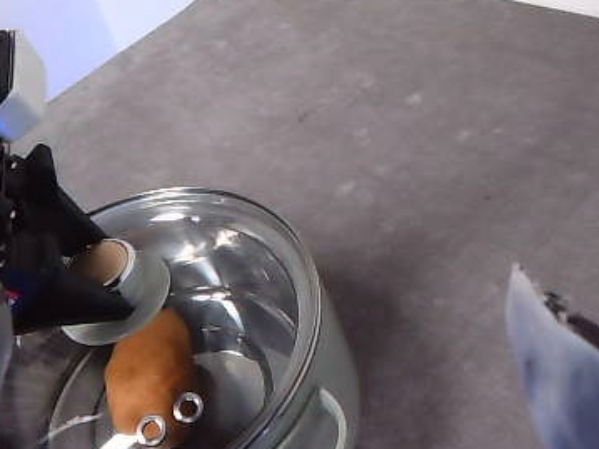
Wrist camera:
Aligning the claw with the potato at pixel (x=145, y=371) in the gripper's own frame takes 0.073 meters left and 0.221 meters down.
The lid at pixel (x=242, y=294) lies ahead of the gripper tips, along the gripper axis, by 0.368 meters.
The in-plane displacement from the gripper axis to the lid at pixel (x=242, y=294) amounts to 0.015 meters left and 0.223 meters down.
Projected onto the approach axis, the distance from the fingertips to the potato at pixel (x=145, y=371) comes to 0.275 meters.
